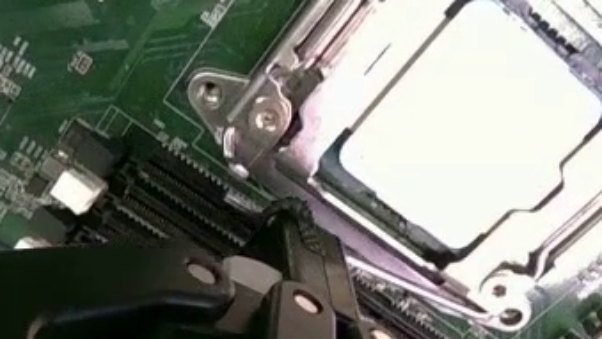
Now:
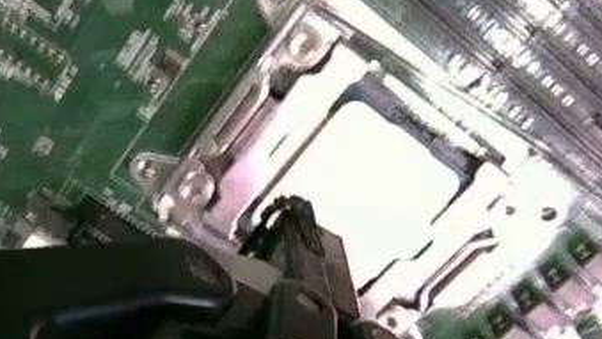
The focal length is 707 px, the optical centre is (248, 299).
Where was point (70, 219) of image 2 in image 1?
[113, 151]
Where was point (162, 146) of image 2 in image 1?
[229, 62]
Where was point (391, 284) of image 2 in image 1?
[503, 243]
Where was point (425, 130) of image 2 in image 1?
[563, 41]
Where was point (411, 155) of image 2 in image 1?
[544, 74]
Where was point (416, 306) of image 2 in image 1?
[530, 270]
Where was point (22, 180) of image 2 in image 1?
[52, 107]
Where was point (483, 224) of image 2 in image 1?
out of view
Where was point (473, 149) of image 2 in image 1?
out of view
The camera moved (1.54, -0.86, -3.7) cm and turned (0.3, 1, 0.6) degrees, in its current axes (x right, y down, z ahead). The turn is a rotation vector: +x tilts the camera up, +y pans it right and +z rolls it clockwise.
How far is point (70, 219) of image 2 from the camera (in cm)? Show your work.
In image 1: (113, 151)
Lens distortion: small
Without the rotation = (113, 151) rotated by (-0.3, -1, -0.6) degrees = (99, 156)
Disparity in y = 156 - 219 = -63 px
Pixels from centre = 156 - 299 = -143 px
Depth = (focal length * move down - pixels from centre * move ahead) / disparity = (707 * (-0.86) - (-143) * (-3.7)) / (-63) = (-608.02 - 529.1) / (-63) = -1137.12 / (-63) = 18.0 cm
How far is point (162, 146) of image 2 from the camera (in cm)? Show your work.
In image 1: (229, 62)
Lens distortion: small
Without the rotation = (229, 62) rotated by (-0.3, -1, -0.6) degrees = (214, 66)
Disparity in y = 66 - 146 = -80 px
Pixels from centre = 66 - 299 = -233 px
Depth = (focal length * move down - pixels from centre * move ahead) / disparity = (707 * (-0.86) - (-233) * (-3.7)) / (-80) = (-608.02 - 862.1) / (-80) = -1470.12 / (-80) = 18.4 cm
